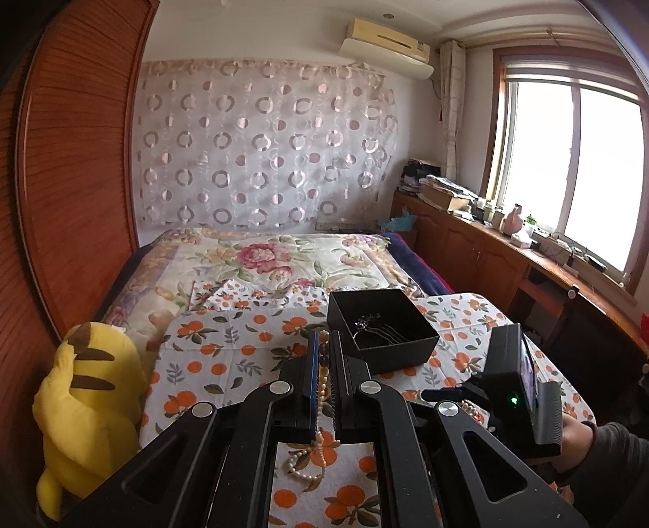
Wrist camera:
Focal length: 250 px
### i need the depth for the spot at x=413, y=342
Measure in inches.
11.8 inches

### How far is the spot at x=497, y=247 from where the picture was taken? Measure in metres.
1.270 metres

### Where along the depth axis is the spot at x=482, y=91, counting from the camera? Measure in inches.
55.5 inches

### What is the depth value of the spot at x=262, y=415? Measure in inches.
2.5 inches

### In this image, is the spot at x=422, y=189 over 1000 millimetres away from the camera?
Yes

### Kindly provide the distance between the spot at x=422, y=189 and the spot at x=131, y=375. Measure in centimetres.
225.1 centimetres

